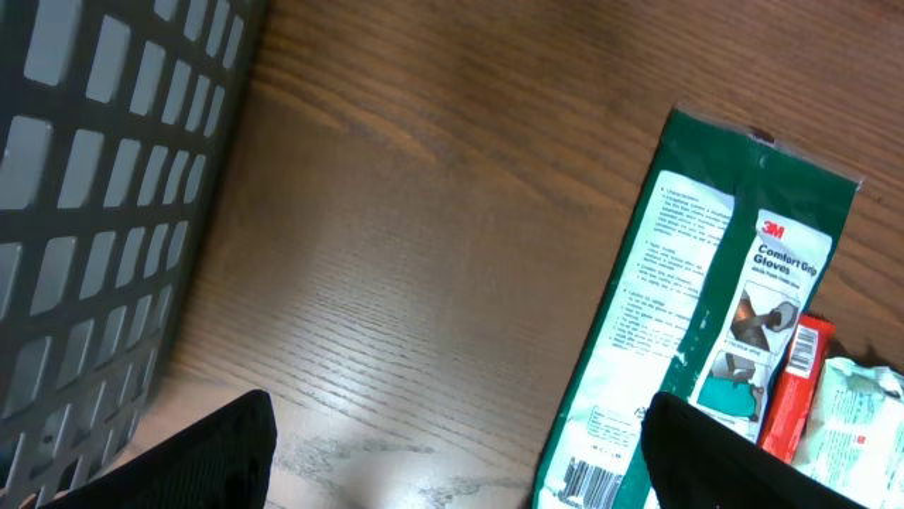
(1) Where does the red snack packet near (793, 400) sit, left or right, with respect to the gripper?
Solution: That's right.
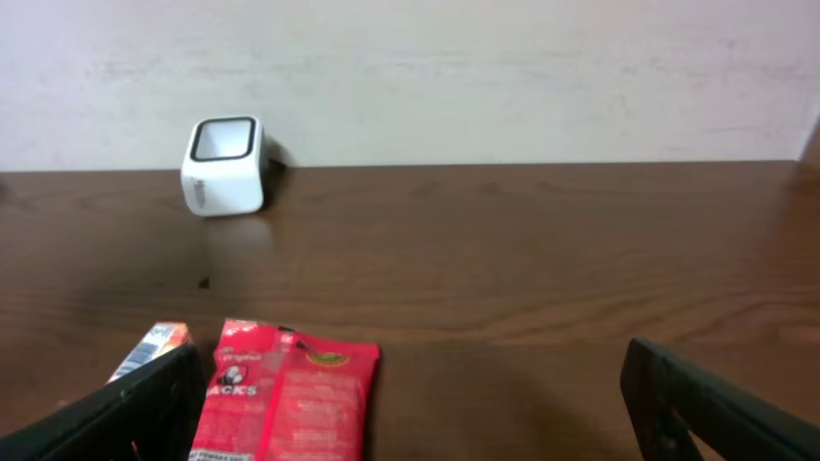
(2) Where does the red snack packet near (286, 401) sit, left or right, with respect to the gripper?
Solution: That's left.
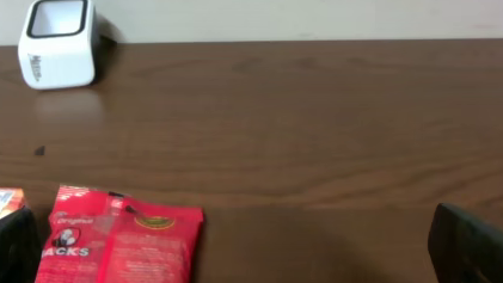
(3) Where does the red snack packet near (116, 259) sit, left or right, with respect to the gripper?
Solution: That's left.
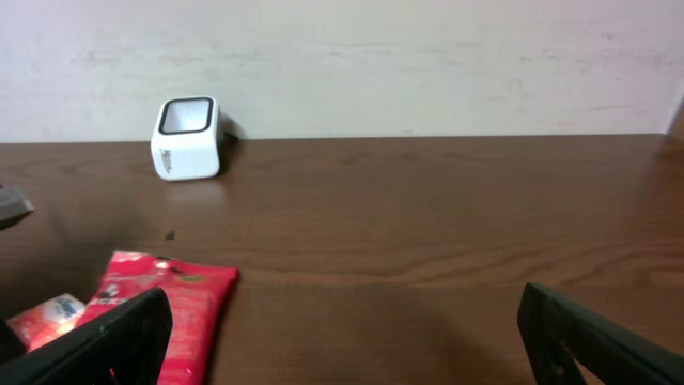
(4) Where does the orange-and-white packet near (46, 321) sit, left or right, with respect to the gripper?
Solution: That's left.
